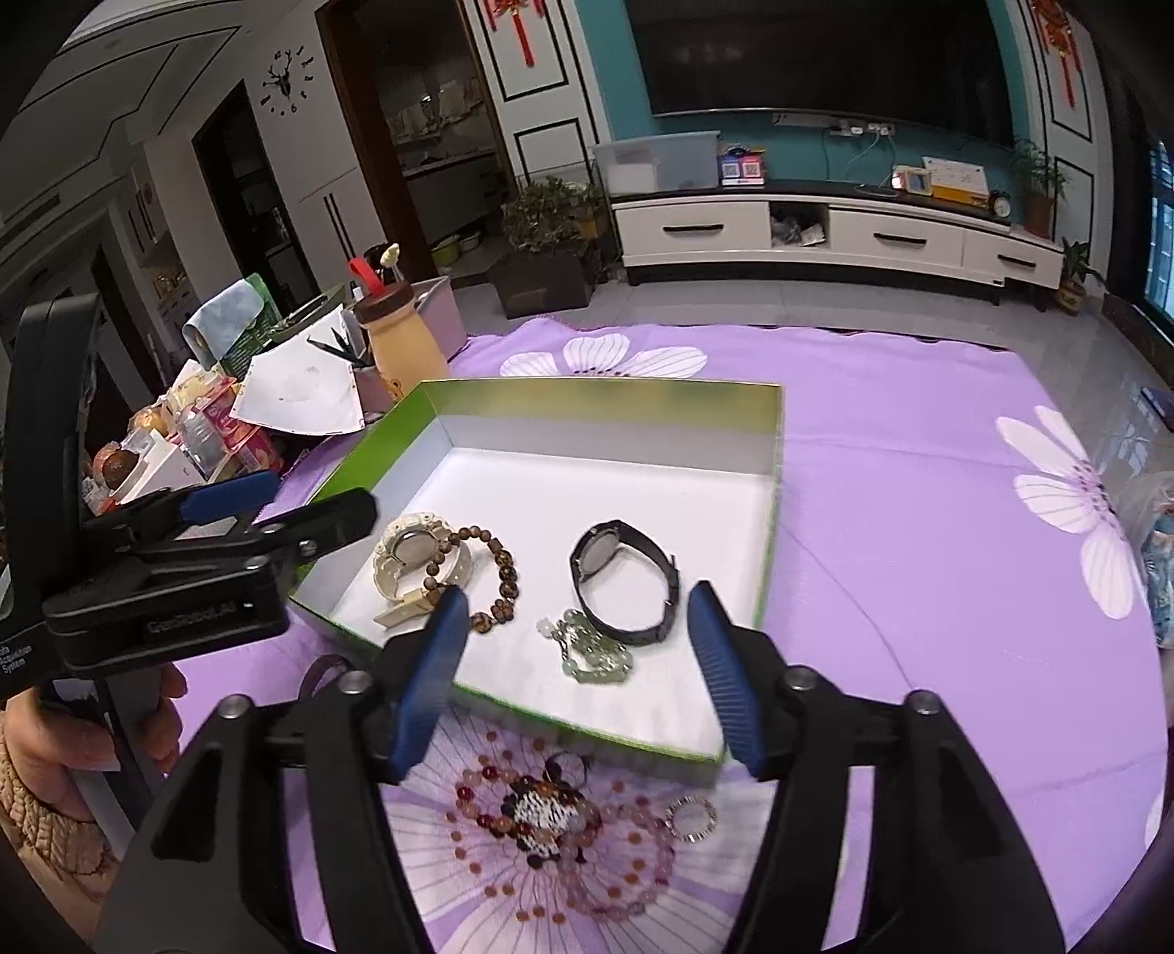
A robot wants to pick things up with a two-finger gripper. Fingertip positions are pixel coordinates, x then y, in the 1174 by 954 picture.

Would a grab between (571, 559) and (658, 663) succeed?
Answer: Yes

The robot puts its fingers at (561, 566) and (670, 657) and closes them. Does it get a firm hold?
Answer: Yes

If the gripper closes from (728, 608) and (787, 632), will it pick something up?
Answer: Yes

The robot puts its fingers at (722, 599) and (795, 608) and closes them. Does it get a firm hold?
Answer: Yes

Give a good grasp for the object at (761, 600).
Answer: [[734, 586], [789, 593]]

